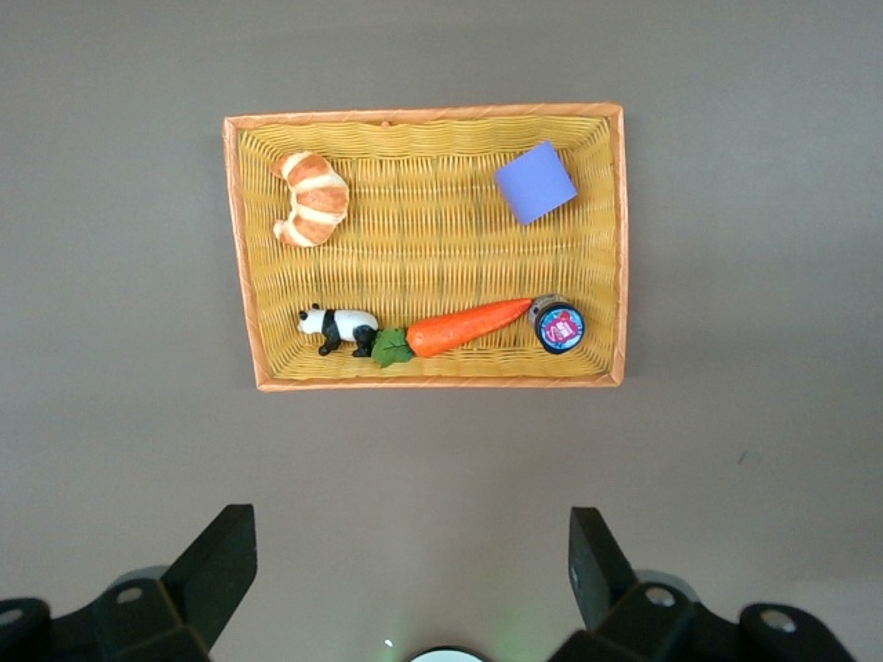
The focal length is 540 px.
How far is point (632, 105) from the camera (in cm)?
56.8
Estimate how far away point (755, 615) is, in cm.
9.9
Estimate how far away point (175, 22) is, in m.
0.570
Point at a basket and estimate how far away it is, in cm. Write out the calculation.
Location: (431, 242)
Edges: (236, 251), (626, 243)
Span in pixels = sqrt((626 - 236)^2 + (251 - 243)^2) = 390 px
Physical span: about 39.7 cm
Distance = focal length * physical span / span in pixels = 540 * 39.7 / 390 = 55.0 cm
